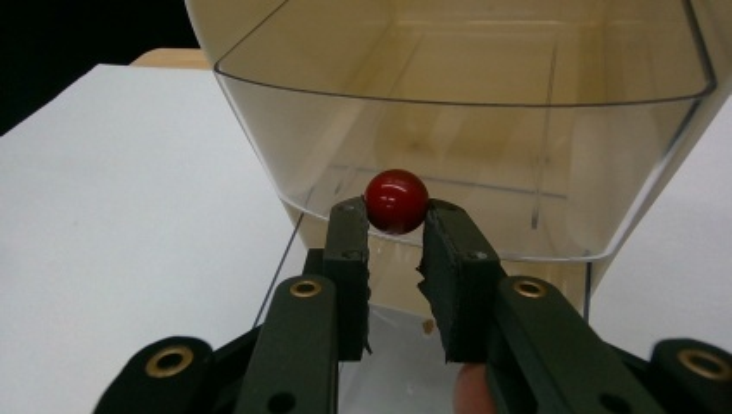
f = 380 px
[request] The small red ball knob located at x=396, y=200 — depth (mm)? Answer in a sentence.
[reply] The small red ball knob located at x=396, y=200 sits 99 mm from the camera.
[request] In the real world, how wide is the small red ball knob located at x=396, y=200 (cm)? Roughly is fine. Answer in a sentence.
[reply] Width-wise, the small red ball knob located at x=396, y=200 comes in at 2 cm.
